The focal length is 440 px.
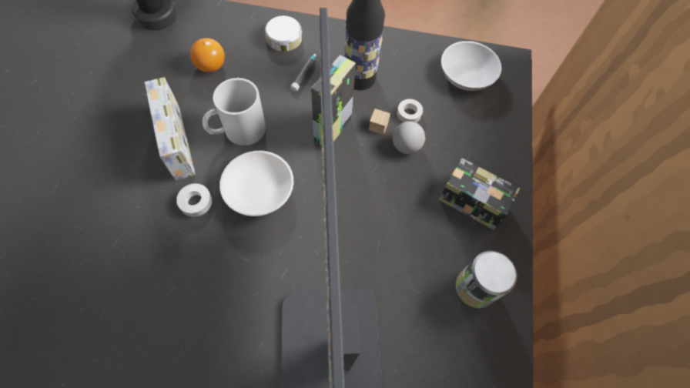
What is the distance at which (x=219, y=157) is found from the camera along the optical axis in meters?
0.92

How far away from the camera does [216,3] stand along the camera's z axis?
111.5 cm

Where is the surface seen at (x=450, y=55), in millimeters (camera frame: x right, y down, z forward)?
(247, -326, 1037)

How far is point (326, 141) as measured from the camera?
0.38 m

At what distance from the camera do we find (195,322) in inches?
30.59

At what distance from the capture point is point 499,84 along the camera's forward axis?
3.390 ft

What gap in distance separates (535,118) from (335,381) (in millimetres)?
1131

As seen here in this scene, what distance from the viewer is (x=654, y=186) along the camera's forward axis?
0.67m

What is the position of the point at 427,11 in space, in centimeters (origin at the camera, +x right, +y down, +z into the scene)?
(44.8, -98.6, 239.4)

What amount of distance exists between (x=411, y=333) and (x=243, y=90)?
57.5 centimetres

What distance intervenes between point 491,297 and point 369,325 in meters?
0.21

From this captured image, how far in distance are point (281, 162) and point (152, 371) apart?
1.432 feet

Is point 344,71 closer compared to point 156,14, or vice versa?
point 344,71

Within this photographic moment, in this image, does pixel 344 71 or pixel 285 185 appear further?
pixel 285 185

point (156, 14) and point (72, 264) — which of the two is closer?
point (72, 264)

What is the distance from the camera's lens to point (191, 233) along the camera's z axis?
2.781 feet

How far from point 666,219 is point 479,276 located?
0.27 metres

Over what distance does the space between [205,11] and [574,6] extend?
2.19 meters

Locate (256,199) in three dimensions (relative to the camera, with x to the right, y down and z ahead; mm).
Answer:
(-175, 11, 879)

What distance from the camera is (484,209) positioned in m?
0.83

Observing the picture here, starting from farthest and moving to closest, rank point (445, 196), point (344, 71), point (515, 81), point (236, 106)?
1. point (515, 81)
2. point (236, 106)
3. point (445, 196)
4. point (344, 71)

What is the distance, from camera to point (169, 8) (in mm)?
1053

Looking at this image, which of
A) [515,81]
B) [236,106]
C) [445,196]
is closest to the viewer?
[445,196]
